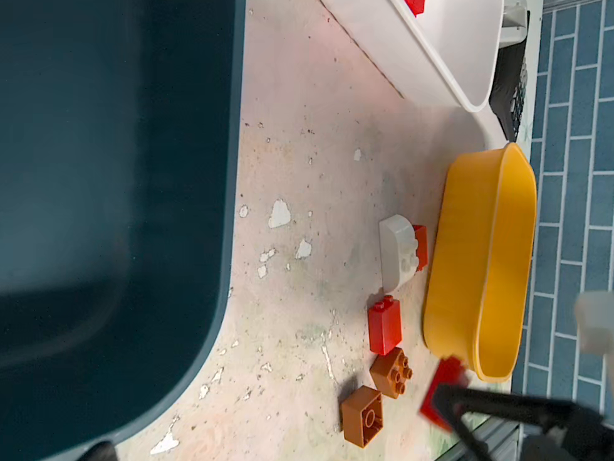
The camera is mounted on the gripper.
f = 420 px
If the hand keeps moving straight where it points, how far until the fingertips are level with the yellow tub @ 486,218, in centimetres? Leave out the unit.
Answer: 31.9
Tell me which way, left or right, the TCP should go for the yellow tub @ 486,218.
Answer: right
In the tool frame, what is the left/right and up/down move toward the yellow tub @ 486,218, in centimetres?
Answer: 17.8 right, then 11.2 down
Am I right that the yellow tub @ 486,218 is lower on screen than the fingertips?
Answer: no
